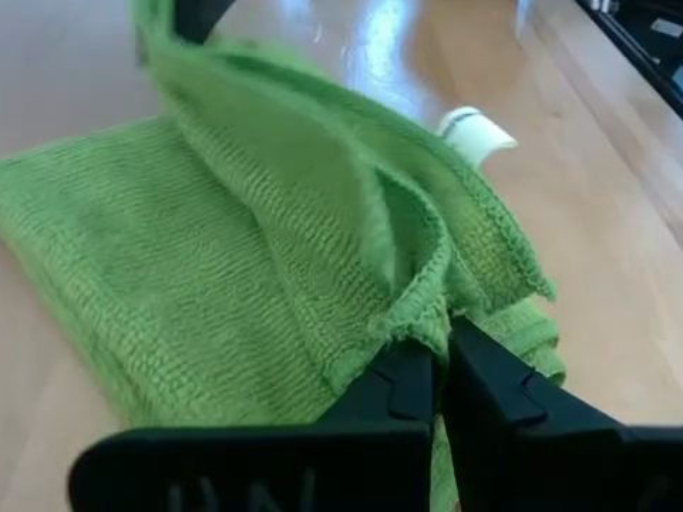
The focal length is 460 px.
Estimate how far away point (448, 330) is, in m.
0.094
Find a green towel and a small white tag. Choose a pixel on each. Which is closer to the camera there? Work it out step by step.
Green towel: at (261, 233), depth ≈ 14.0 cm
Small white tag: at (662, 26), depth ≈ 57.8 cm
Comparison: 14.0 < 57.8
Answer: green towel
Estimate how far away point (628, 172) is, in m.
0.248
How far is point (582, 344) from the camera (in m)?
0.150
